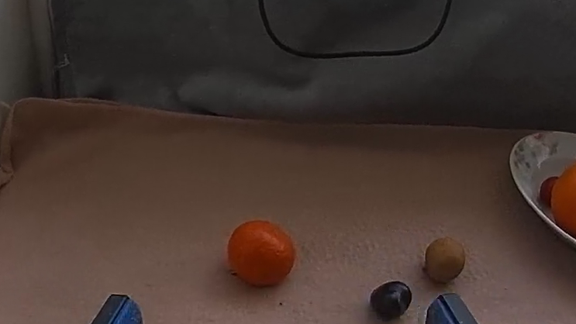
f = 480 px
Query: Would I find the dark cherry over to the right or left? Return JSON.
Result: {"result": "right"}
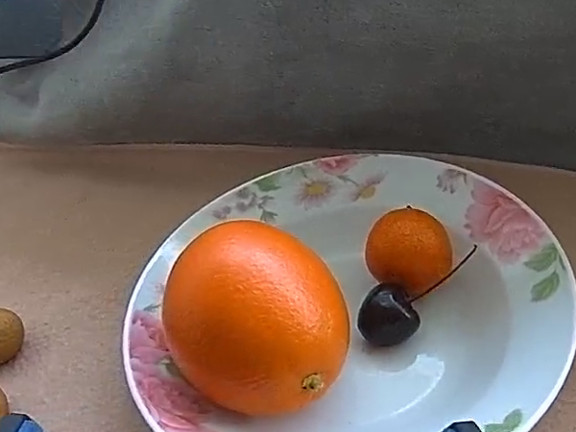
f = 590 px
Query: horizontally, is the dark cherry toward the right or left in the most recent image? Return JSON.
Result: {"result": "right"}
